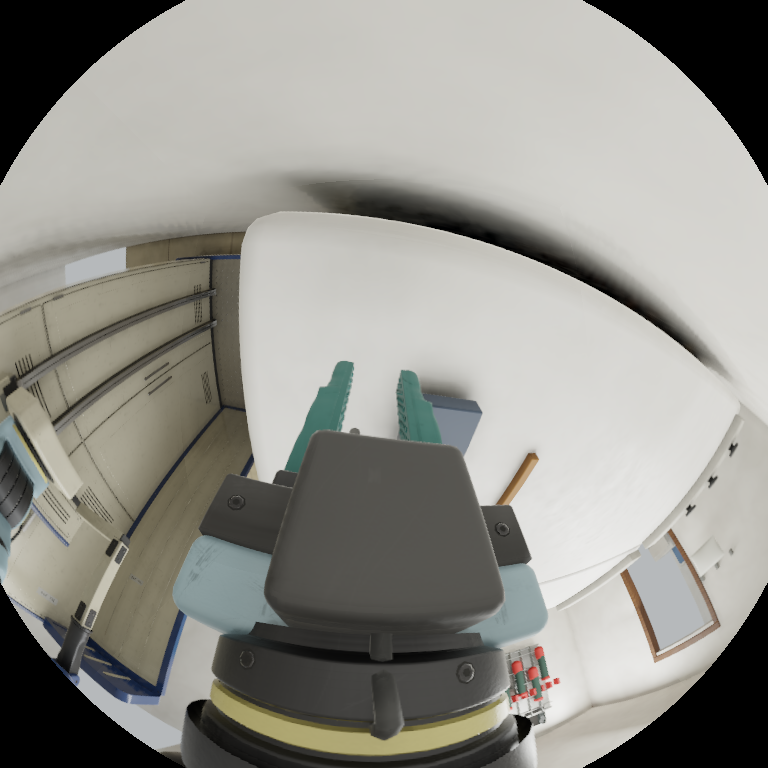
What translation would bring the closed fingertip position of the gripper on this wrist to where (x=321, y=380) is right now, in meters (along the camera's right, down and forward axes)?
(-0.055, 0.001, 0.079)

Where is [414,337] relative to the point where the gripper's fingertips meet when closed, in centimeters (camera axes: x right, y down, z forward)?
(3.2, -3.7, 5.9)

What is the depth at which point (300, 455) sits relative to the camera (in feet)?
0.27

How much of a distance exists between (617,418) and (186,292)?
49.24 inches

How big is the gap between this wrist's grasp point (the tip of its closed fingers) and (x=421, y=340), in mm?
80

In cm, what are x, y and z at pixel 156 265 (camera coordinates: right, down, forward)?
(-74.3, -38.7, 55.6)

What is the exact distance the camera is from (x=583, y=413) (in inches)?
10.59

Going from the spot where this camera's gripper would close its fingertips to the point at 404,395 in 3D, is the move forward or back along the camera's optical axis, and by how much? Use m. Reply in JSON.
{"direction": "back", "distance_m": 0.033}

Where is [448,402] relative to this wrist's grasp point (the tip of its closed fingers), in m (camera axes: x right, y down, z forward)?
(0.064, 0.021, 0.063)

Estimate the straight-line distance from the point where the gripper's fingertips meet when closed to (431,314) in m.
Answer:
0.09

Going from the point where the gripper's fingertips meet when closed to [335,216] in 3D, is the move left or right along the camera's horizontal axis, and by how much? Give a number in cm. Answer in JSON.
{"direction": "left", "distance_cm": 3.7}

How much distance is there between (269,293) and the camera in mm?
208

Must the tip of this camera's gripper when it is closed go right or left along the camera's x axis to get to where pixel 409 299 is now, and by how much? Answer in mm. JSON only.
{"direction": "right", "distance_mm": 27}

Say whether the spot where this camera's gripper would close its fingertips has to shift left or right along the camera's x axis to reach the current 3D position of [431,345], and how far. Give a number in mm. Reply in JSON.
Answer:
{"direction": "right", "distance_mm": 48}

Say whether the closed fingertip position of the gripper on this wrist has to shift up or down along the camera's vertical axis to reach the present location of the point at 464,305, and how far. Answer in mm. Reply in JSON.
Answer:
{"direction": "up", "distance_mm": 64}

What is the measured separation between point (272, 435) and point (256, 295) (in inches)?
6.22

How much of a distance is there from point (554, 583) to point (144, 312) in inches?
67.90

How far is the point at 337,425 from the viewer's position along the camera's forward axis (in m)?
0.10

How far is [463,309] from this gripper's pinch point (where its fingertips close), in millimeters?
108

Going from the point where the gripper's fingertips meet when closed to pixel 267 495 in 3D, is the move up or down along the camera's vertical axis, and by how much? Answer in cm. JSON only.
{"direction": "down", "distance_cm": 3.2}
